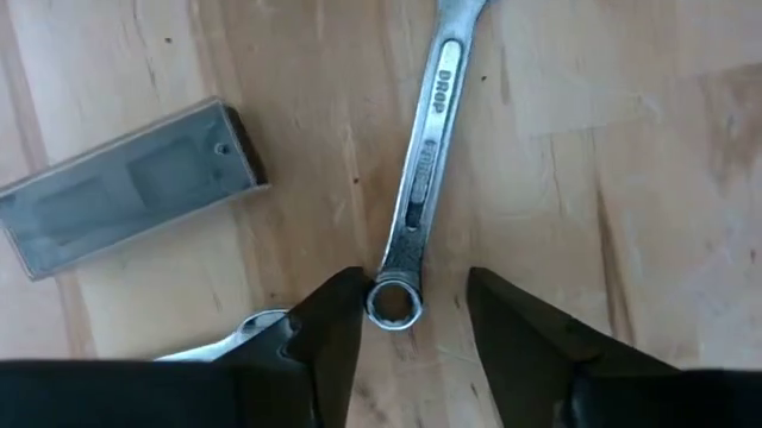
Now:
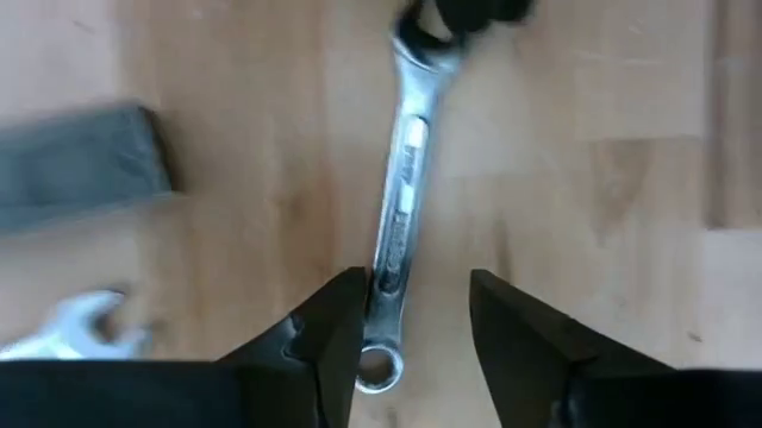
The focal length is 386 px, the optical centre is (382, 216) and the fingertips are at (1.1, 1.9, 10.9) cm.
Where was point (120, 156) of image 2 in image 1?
[212, 154]
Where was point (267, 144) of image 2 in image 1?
[342, 124]
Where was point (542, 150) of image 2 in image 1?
[635, 90]
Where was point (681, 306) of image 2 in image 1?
out of view
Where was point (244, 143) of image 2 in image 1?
[321, 126]
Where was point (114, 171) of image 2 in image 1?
[208, 171]
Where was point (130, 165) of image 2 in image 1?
[221, 163]
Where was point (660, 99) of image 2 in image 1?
out of view
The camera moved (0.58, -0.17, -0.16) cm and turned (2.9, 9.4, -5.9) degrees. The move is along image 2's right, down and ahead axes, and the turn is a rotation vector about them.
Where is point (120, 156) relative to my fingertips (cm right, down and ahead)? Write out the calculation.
Same point in image 1: (212, 154)
Lens distortion: small, but the shift is too small to rely on once the turn is undone
Estimated depth ≈ 9.0 cm
Right of the camera = (x - centre x) × depth / focal length = (120 - 382) × 9.0 / 386 = -6.1 cm
Down from the camera = (y - centre y) × depth / focal length = (156 - 216) × 9.0 / 386 = -1.4 cm
From the fingertips = (right, down, depth) - fingertips = (-6.1, -1.4, 9.0) - (1.1, 1.9, 10.9) = (-7.2, -3.3, -1.9) cm
Is that point where the fingertips would close? no
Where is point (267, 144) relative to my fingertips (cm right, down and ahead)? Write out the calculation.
Same point in image 1: (342, 124)
Lens distortion: small
With the camera's turn undone = (342, 124) rotated by (-2.9, -9.4, 5.9) degrees = (286, 135)
Parallax in x = 286 - 267 = 19 px
Pixels from centre = 286 - 382 = -96 px
Depth = (focal length × move right - pixels from centre × move ahead) / parallax = (386 × 0.58 - (-96) × (-0.16)) / 19 = (223.88 - 15.36) / 19 = 208.52 / 19 = 11.0 cm
Right of the camera = (x - centre x) × depth / focal length = (267 - 382) × 11.0 / 386 = -3.3 cm
Down from the camera = (y - centre y) × depth / focal length = (144 - 216) × 11.0 / 386 = -2.1 cm
From the fingertips = (right, down, depth) - fingertips = (-3.3, -2.1, 11.0) - (1.1, 1.9, 10.9) = (-4.4, -4.0, 0.1) cm
Is that point where the fingertips would close? no
